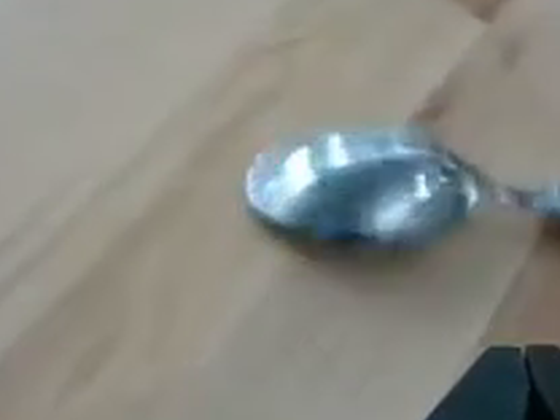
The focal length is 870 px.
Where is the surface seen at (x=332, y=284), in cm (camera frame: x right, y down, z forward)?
(1.2, 1.6, 19.0)

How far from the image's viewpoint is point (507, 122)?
0.760 ft

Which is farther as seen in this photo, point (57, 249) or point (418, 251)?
point (418, 251)

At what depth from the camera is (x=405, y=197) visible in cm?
20.3

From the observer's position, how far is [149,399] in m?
0.167

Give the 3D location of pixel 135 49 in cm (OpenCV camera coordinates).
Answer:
(-3.2, -3.7, 21.1)

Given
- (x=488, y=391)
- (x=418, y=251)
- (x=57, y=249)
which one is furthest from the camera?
(x=418, y=251)

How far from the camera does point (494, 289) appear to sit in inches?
7.89

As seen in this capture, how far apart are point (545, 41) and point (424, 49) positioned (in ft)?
0.144

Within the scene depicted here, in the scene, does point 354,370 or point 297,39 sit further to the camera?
point 297,39

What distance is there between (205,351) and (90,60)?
73mm

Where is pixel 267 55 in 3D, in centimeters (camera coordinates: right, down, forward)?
(-0.2, -3.8, 22.2)

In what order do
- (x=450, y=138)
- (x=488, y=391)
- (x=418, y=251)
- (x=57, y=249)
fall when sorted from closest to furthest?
(x=488, y=391)
(x=57, y=249)
(x=418, y=251)
(x=450, y=138)

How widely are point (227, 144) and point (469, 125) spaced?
0.066m

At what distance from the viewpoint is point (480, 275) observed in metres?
0.201

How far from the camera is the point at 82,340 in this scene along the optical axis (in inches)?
6.71

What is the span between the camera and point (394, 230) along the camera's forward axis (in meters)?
0.201

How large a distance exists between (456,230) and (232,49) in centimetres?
7.0

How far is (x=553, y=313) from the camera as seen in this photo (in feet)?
0.658

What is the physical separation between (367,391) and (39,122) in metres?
0.088

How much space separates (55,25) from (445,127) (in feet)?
0.312

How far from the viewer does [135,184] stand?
0.629 feet
